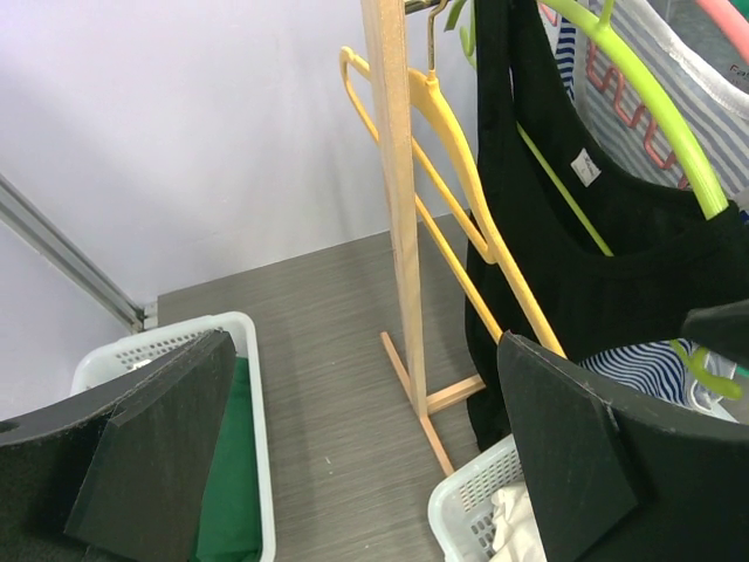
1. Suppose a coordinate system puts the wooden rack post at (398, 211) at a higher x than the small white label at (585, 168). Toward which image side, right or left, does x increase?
Left.
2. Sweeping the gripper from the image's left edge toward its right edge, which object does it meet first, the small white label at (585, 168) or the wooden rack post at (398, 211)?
The wooden rack post.
